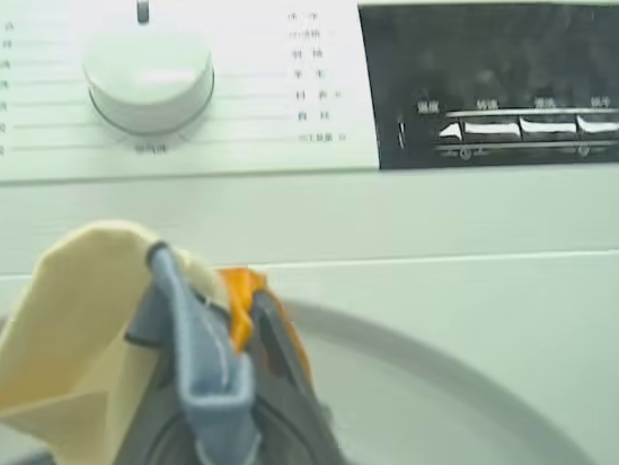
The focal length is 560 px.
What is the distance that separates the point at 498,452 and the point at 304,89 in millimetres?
174

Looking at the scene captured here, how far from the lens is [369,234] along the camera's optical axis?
230 millimetres

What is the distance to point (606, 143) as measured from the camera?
0.249 m

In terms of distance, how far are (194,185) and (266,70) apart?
0.189ft

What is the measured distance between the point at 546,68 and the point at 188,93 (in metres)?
0.154

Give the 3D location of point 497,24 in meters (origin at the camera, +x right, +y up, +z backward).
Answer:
(0.081, 0.090, -0.253)

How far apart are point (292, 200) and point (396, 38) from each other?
84 mm

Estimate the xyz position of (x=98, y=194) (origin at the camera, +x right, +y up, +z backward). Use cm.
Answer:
(-8.5, 1.5, -21.7)

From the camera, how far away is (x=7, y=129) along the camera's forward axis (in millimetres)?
216

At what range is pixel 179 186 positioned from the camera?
0.222 m

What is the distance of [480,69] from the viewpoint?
24.8 cm

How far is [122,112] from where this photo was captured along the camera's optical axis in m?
0.216

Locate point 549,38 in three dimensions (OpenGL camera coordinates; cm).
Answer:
(10.4, 8.4, -25.5)

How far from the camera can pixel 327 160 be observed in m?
0.231

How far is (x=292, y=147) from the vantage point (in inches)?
9.07

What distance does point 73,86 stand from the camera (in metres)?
0.222

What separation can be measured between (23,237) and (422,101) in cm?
17.2

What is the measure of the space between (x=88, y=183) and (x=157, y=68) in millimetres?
54
